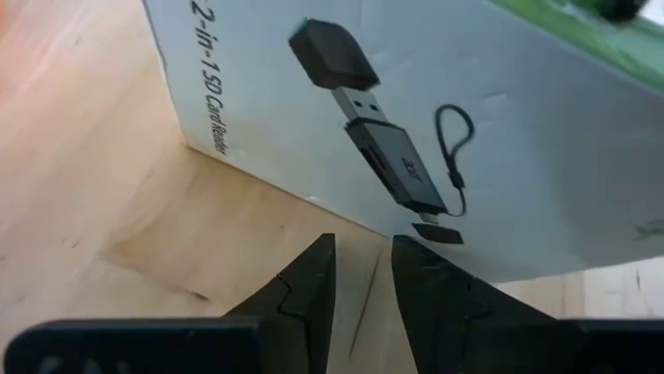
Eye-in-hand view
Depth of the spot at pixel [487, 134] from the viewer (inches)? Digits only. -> 2.2
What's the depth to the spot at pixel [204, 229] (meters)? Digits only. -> 0.102
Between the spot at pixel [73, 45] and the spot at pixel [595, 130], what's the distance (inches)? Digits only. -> 5.8
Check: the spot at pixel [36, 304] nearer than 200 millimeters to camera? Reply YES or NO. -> YES
